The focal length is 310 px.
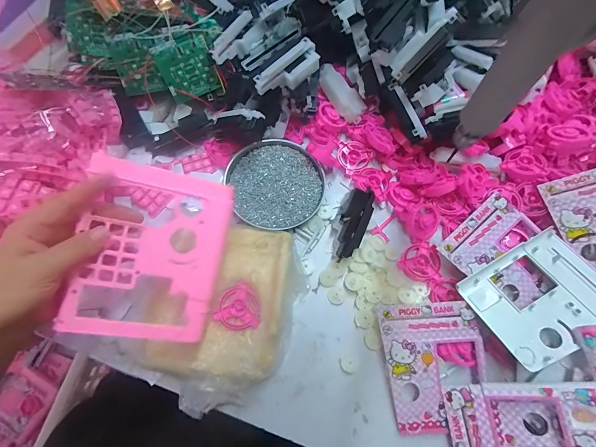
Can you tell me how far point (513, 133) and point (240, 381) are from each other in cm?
47.3

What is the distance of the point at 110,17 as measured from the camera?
396mm

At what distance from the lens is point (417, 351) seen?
1.191 ft

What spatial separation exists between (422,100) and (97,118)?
0.421 meters

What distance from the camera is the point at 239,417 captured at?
355 millimetres

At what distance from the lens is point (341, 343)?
38.5cm

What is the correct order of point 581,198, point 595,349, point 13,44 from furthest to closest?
point 13,44, point 581,198, point 595,349

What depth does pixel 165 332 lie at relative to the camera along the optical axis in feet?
1.014

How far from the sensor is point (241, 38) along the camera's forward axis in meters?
0.432

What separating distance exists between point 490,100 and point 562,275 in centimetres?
24.8

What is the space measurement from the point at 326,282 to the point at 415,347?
0.421ft

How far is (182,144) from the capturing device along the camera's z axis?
17.97 inches

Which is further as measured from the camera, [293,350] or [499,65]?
[293,350]

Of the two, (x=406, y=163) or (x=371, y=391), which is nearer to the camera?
(x=371, y=391)

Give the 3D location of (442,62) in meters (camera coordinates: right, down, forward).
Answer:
(0.192, -0.214, 0.417)

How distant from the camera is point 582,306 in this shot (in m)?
0.345

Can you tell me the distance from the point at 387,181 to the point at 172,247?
30.6 cm

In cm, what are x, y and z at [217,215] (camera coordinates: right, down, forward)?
(-8.1, -0.8, 31.4)

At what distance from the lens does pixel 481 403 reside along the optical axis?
13.23 inches

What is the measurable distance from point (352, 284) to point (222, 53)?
0.354 m

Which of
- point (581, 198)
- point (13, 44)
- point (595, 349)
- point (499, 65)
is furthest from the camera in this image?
point (13, 44)

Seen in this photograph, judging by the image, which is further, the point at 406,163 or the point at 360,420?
the point at 406,163

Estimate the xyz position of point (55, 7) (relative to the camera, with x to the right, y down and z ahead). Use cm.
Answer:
(-37.1, -33.1, 47.9)
